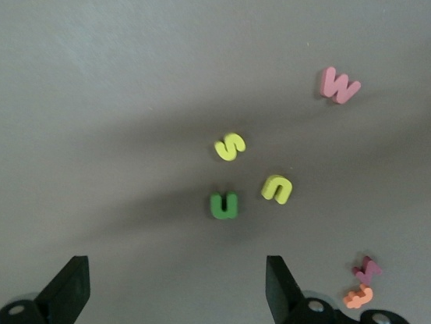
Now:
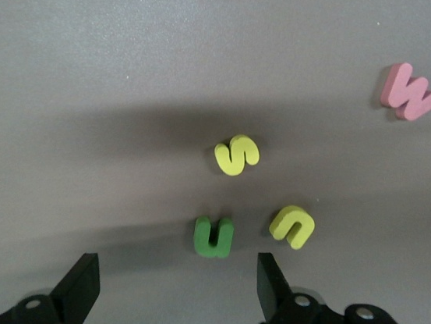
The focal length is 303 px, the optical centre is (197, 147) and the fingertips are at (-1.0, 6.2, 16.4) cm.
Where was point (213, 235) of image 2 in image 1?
[224, 204]
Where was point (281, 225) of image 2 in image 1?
[269, 189]
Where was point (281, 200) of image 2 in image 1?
[266, 171]
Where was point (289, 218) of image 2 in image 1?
[273, 183]
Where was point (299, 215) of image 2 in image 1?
[280, 180]
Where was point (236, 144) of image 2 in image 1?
[228, 140]
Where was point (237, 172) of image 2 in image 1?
[232, 158]
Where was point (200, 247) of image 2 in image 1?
[216, 213]
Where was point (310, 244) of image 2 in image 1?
[291, 199]
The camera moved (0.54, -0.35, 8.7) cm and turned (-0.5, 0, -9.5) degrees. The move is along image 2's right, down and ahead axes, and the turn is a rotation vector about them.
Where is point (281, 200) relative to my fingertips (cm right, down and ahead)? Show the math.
In image 1: (266, 171)
Lens distortion: small
Without the rotation = (266, 171) rotated by (0.5, 0, 9.5) degrees = (261, 179)
Disparity in y = 179 − 200 = -21 px
Pixels from centre = 179 − 147 = 32 px
Depth = (focal length × move down − pixels from centre × move ahead) ÷ disparity = (303 × (-0.35) − 32 × 8.7) ÷ (-21) = (-106.05 − 278.4) ÷ (-21) = -384.45 ÷ (-21) = 18.3 cm
Right of the camera = (x − centre x) × depth ÷ focal length = (281 − 197) × 18.3 ÷ 303 = 5.1 cm
Down from the camera = (y − centre y) × depth ÷ focal length = (200 − 147) × 18.3 ÷ 303 = 3.2 cm
From the fingertips = (right, down, depth) − fingertips = (5.1, 3.2, 18.3) − (-1.0, 6.2, 16.4) = (6.1, -3.0, 1.9) cm
Would the fingertips close on that exact spot? no
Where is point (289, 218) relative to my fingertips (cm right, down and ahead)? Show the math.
In image 1: (273, 183)
Lens distortion: small
Without the rotation = (273, 183) rotated by (0.5, 0, 9.5) degrees = (266, 192)
Disparity in y = 192 − 218 = -26 px
Pixels from centre = 192 − 147 = 45 px
Depth = (focal length × move down − pixels from centre × move ahead) ÷ disparity = (303 × (-0.35) − 45 × 8.7) ÷ (-26) = (-106.05 − 391.5) ÷ (-26) = -497.55 ÷ (-26) = 19.1 cm
Right of the camera = (x − centre x) × depth ÷ focal length = (289 − 197) × 19.1 ÷ 303 = 5.8 cm
Down from the camera = (y − centre y) × depth ÷ focal length = (218 − 147) × 19.1 ÷ 303 = 4.5 cm
From the fingertips = (right, down, depth) − fingertips = (5.8, 4.5, 19.1) − (-1.0, 6.2, 16.4) = (6.8, -1.7, 2.7) cm
Would the fingertips close on that exact spot? no
